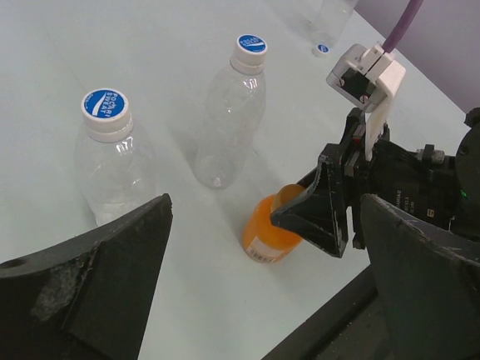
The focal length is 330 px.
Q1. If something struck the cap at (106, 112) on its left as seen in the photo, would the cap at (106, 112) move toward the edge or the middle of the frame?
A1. the middle

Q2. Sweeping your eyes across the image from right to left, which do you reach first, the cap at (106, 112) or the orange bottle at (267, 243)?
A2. the orange bottle

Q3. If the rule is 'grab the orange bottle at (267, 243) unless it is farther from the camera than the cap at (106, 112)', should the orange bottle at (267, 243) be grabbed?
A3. no

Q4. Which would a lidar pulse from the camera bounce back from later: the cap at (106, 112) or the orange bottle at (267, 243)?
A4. the orange bottle

